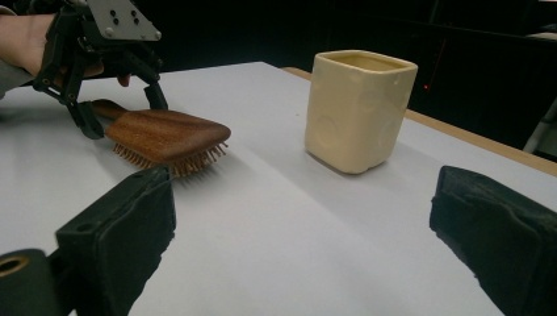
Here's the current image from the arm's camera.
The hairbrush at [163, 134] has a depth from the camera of 10.5 inches.
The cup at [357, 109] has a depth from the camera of 10.1 inches.
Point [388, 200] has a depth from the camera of 10.7 inches.
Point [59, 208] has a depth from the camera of 9.2 inches.
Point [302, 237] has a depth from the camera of 8.9 inches.
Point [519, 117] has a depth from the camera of 58.3 inches.
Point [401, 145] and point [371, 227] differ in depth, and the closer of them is point [371, 227].
